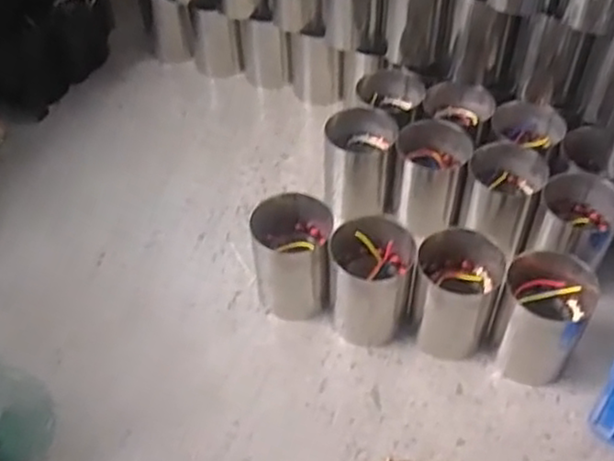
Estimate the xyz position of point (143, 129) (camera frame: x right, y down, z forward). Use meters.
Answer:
(-0.318, -0.196, 1.350)

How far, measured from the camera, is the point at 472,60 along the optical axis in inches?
46.16

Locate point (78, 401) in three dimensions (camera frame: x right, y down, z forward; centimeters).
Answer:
(-31.4, 23.6, 95.6)

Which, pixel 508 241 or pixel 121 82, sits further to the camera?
pixel 121 82

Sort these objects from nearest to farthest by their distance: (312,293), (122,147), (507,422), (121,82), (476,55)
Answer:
(507,422) → (312,293) → (476,55) → (122,147) → (121,82)

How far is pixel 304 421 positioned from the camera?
0.93 metres

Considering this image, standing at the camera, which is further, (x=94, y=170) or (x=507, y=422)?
(x=94, y=170)

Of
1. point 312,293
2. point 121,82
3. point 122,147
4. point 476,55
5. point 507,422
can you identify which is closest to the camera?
point 507,422

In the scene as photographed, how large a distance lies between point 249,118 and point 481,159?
51.6 cm

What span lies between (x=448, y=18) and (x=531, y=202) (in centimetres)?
35.1

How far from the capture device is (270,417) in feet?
3.09

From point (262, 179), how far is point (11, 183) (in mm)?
441

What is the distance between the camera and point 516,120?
44.90 inches

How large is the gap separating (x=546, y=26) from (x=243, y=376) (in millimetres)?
718

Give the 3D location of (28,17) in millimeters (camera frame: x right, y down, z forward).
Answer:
(-534, -408, 1338)

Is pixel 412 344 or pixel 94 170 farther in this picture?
pixel 94 170

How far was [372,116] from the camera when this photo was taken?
1117 mm

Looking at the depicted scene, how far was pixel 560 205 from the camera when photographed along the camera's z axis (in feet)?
3.50

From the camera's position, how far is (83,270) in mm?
1101

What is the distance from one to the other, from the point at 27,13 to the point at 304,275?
0.79m

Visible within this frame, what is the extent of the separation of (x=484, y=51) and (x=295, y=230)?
1.500 feet

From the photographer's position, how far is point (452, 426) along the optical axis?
926 mm

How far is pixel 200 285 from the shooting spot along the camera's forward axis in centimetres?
108.9
